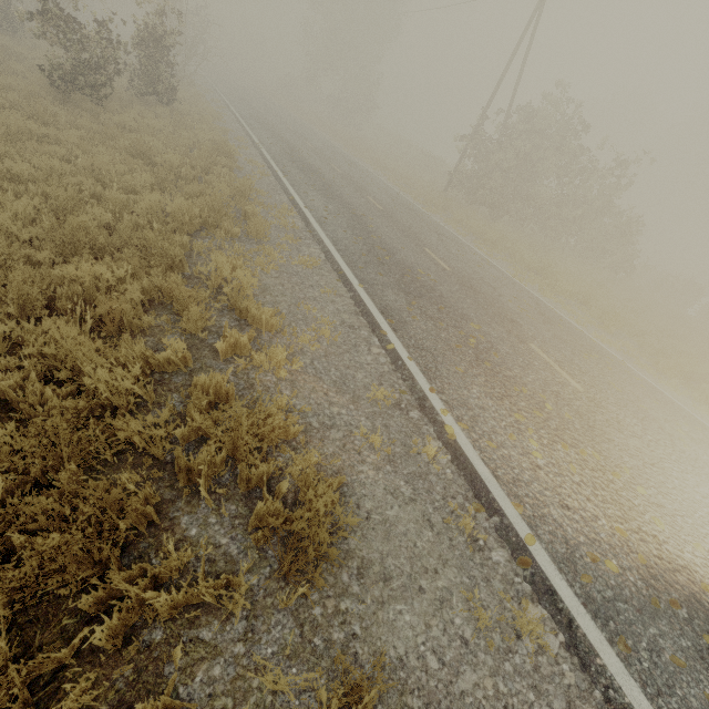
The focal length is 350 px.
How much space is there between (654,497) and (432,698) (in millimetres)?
4402

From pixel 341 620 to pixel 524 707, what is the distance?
5.21 feet

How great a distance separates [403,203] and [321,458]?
50.2 ft

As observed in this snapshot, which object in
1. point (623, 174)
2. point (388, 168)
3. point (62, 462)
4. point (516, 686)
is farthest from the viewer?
point (388, 168)

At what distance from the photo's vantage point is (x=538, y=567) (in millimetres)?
3695

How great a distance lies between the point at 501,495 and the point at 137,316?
5348 mm

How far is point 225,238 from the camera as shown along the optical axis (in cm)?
779

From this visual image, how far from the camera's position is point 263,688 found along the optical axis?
7.92ft

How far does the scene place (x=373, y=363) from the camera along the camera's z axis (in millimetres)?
5844

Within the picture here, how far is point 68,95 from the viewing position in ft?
39.0

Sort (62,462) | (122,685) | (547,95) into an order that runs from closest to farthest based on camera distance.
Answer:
(122,685)
(62,462)
(547,95)

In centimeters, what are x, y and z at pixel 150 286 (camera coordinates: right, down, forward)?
(-312, -104, 541)

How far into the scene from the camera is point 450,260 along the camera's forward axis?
443 inches

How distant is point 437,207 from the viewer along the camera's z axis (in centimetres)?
1962

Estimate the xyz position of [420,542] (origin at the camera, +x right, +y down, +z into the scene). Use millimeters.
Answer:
(675, 1924, 3633)

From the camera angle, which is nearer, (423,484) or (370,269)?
(423,484)

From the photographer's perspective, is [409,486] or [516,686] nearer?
[516,686]

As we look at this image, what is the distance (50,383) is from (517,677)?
503cm

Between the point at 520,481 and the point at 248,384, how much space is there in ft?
12.1

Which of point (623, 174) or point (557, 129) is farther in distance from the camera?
point (557, 129)
